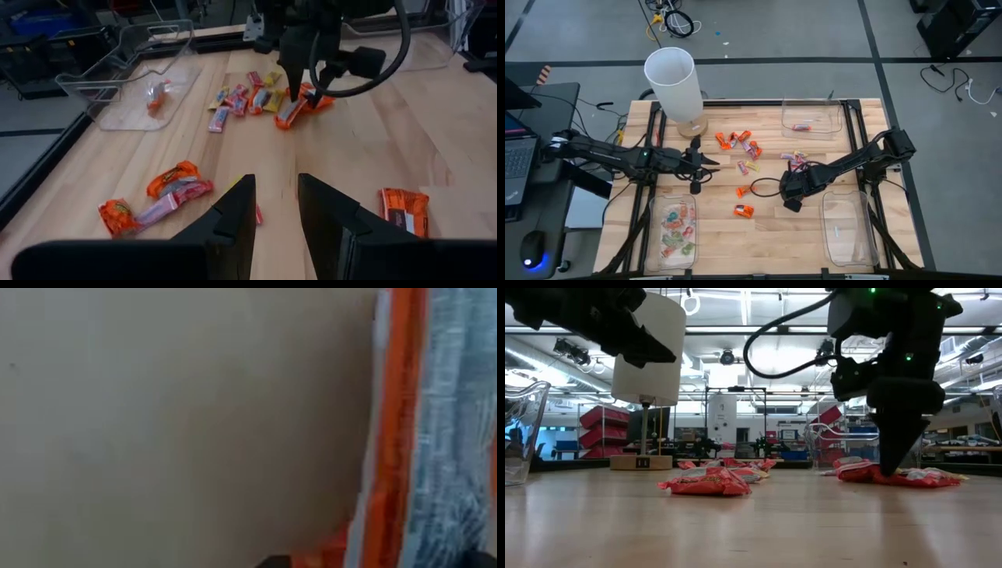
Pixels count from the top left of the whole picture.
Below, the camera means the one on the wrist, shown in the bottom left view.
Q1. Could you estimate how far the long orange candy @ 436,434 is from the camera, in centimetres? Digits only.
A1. 9.4

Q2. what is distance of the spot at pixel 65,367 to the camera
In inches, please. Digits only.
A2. 4.7

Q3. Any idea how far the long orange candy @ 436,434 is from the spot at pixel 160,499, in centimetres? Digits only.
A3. 5.6

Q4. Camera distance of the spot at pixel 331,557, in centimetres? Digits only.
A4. 10.6

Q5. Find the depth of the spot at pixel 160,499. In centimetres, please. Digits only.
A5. 11.8

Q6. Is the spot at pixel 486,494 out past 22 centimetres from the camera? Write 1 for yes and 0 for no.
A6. 0

